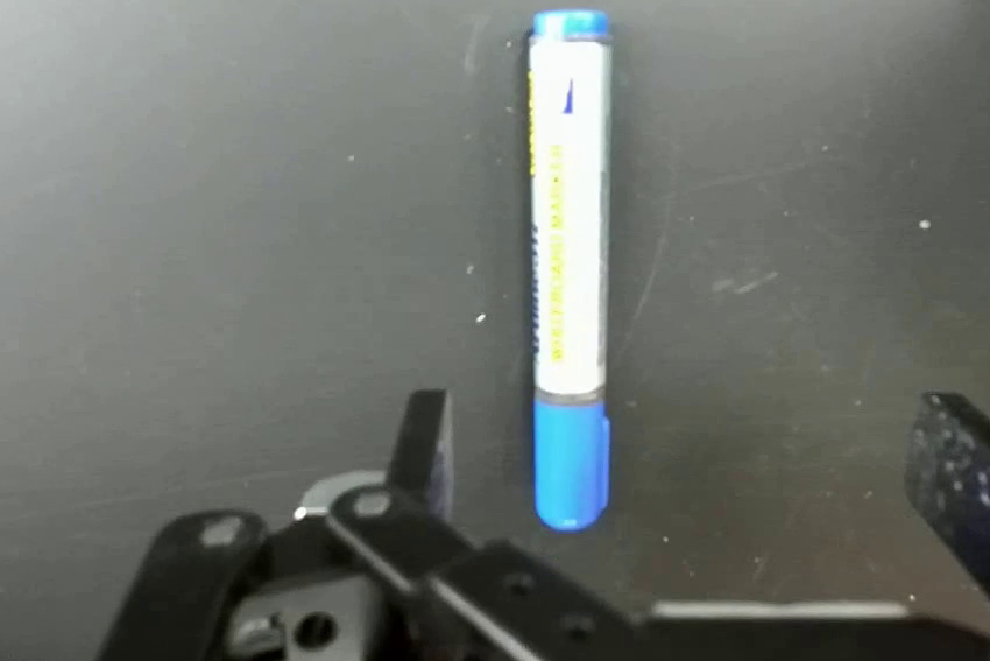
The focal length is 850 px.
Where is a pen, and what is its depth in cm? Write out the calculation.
Position in the image: (570, 241)
Opposite edges: (569, 11), (569, 531)
Apparent size = 531 - 11 = 520 px
Real size ≈ 13.0 cm
Depth = focal length × real size / apparent size = 850 × 13.0 / 520 = 21.2 cm
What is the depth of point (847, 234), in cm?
22.8
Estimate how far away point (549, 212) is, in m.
0.202
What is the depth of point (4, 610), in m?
0.227
